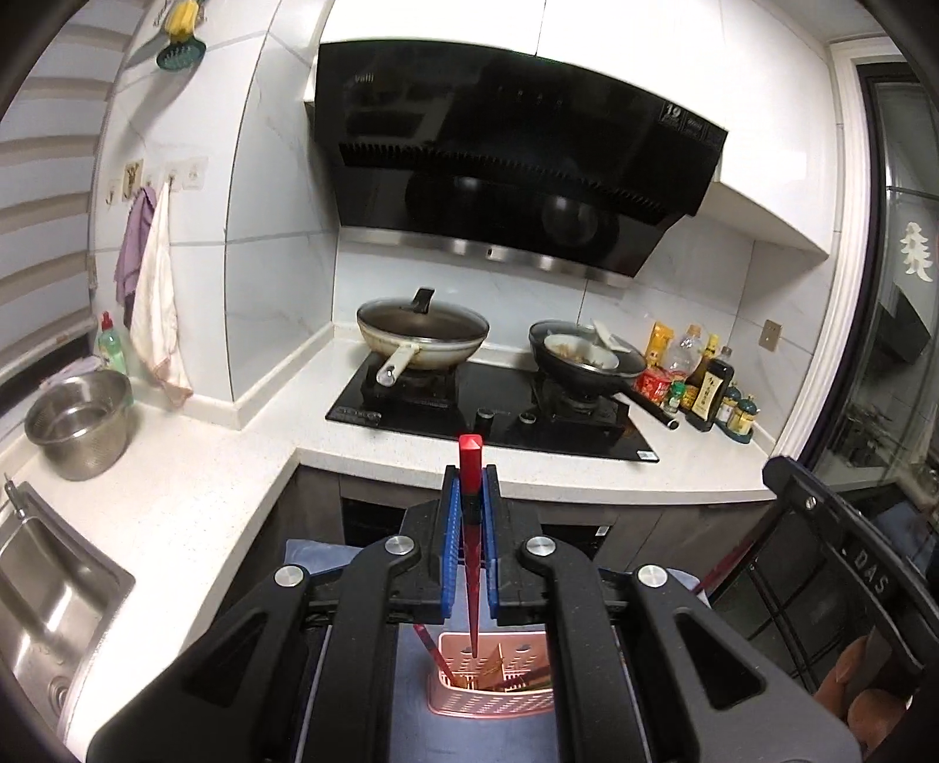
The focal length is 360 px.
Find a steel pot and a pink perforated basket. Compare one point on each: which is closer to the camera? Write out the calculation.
Steel pot: pixel (422, 335), depth ≈ 77.8 cm
Pink perforated basket: pixel (523, 650), depth ≈ 30.3 cm
Comparison: 30.3 < 77.8
Closer: pink perforated basket
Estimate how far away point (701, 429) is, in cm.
95.1
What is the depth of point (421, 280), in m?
1.075
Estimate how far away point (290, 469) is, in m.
0.582
